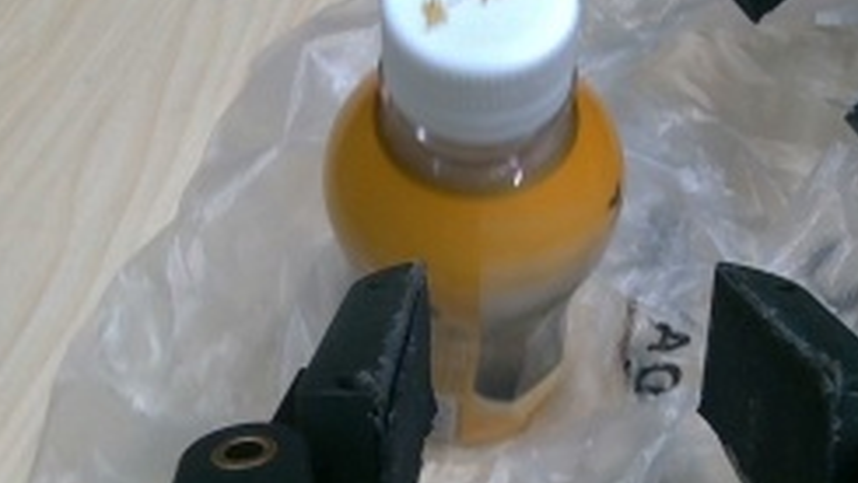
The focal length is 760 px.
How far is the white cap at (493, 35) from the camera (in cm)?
11.0
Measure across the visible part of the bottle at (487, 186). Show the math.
Physical size ≈ 5.3 cm
Endpoints: (335, 133), (610, 229)
Size in pixels = √((610 − 335)² + (229 − 133)²) = 291 px
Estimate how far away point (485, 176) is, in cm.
12.6
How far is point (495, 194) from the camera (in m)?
0.129
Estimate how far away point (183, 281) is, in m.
0.234
